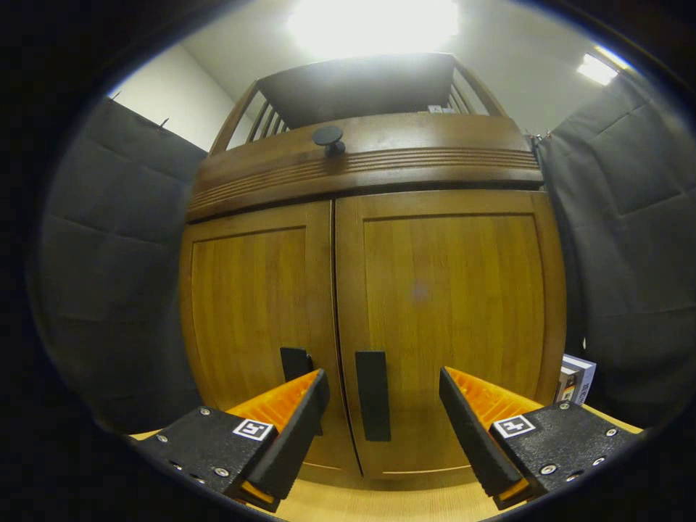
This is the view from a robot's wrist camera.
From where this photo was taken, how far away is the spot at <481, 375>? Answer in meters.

0.203m.

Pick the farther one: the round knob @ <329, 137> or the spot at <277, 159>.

The spot at <277, 159>.

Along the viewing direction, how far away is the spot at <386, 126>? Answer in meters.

0.271m.

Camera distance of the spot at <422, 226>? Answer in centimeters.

24.2cm.

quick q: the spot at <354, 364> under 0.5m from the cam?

Yes.

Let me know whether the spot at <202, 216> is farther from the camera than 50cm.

No.

